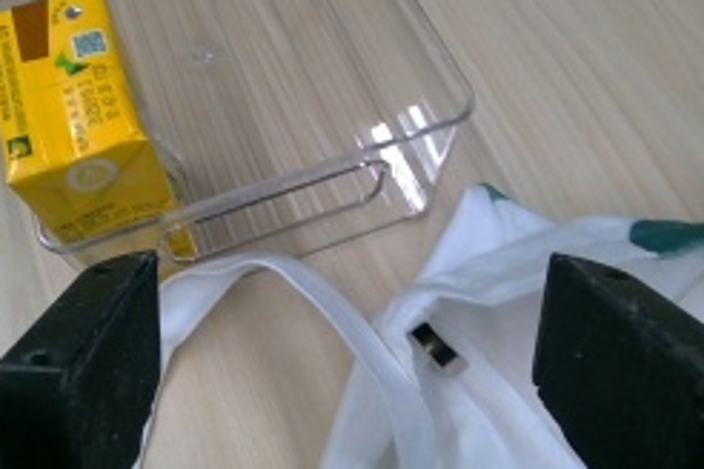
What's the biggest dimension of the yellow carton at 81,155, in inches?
I make the yellow carton at 81,155 about 3 in.
